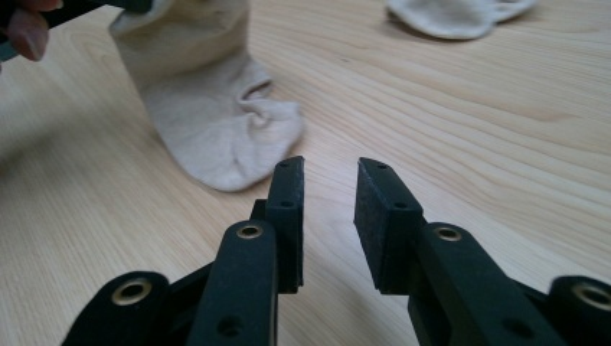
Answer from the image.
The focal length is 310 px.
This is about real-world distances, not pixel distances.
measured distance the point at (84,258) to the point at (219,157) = 82 mm
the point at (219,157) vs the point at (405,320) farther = The point at (219,157)
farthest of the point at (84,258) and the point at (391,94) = The point at (391,94)
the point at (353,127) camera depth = 179 mm
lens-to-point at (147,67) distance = 195 mm
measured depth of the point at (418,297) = 73 mm
